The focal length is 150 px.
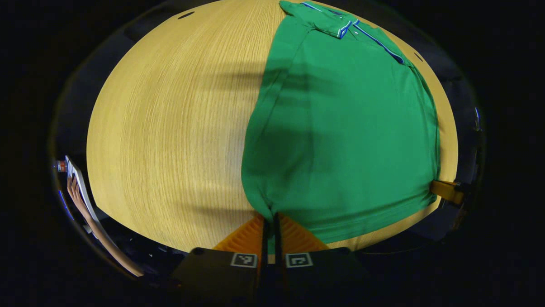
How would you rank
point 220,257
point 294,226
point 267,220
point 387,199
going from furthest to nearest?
1. point 387,199
2. point 267,220
3. point 294,226
4. point 220,257

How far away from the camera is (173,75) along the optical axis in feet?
0.483

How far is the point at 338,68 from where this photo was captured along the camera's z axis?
0.149 metres

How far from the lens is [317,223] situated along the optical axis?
165 millimetres

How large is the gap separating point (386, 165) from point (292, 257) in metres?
0.193

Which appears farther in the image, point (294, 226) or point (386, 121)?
point (386, 121)

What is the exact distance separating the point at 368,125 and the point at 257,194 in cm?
17.3

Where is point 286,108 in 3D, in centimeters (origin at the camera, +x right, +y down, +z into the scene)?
(1.5, -5.7, 15.4)

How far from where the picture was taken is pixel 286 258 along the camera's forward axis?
61 millimetres

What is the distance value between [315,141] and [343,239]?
182 mm

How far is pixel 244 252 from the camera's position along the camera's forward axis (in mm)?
74

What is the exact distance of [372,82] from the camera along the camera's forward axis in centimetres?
15.3

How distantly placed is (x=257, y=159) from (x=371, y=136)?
0.152 metres

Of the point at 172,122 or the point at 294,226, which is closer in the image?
the point at 294,226

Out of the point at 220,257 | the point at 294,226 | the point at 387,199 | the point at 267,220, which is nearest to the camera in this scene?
the point at 220,257

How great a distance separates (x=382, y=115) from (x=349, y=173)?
0.363 ft

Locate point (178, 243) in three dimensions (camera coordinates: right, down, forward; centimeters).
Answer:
(-15.8, 16.9, 15.7)

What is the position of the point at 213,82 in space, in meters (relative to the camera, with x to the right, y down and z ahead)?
(-0.072, -0.099, 0.147)

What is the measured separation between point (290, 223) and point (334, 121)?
137mm

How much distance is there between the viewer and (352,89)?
0.501 feet

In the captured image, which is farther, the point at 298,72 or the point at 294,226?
the point at 298,72

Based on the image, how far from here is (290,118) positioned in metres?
0.154

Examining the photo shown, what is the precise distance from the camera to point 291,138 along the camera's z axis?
0.155m
